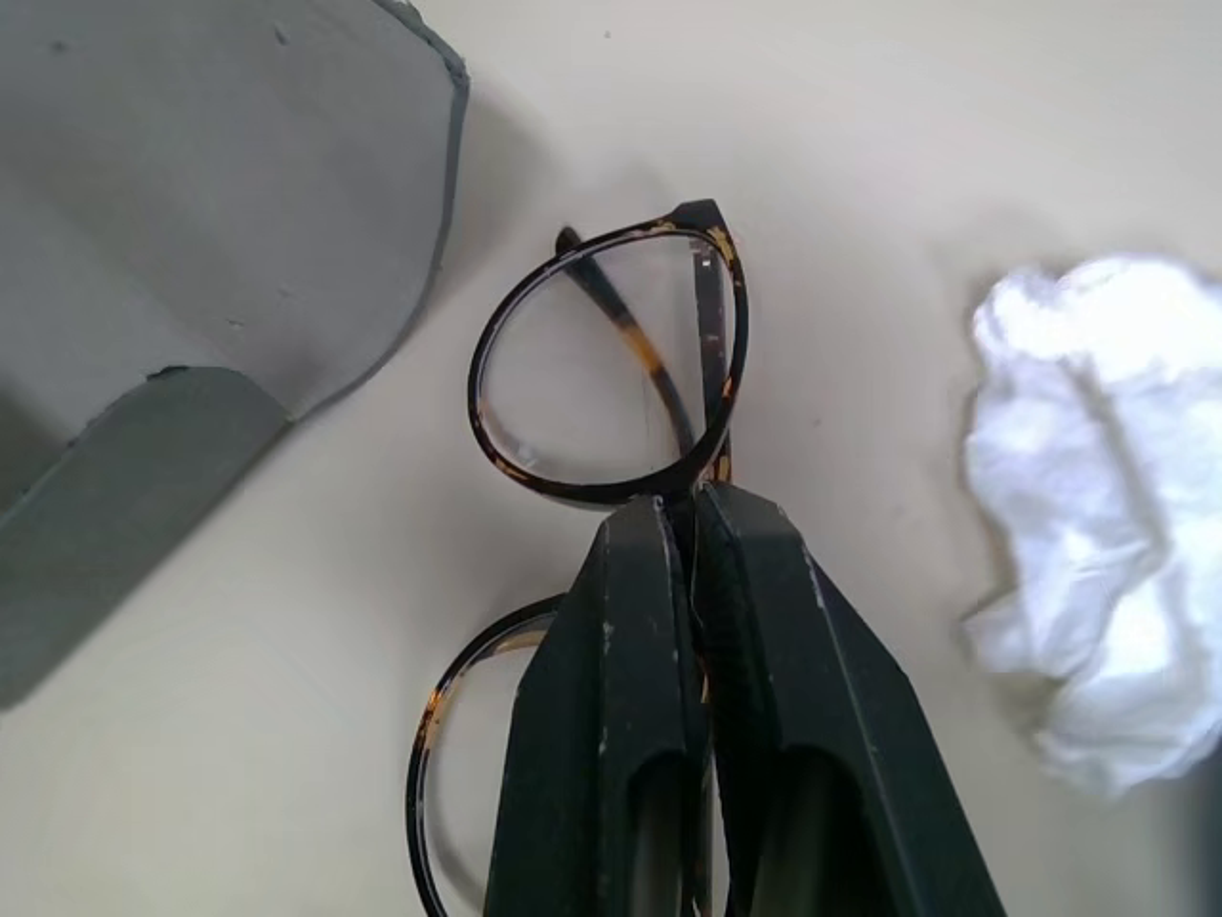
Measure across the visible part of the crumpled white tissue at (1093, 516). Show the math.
Real span: about 10.4 cm
Endpoints: (1093, 260), (1093, 791)
Span in pixels = 791 - 260 = 531 px
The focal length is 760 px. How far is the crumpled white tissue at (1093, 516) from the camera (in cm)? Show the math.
Depth = focal length * real span / span in pixels = 760 * 10.4 / 531 = 14.9 cm
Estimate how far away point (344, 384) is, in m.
0.131
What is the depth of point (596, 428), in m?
0.134
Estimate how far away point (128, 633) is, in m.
0.117
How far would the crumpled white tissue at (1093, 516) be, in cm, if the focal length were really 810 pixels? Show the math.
Depth = focal length * real span / span in pixels = 810 * 10.4 / 531 = 15.9 cm
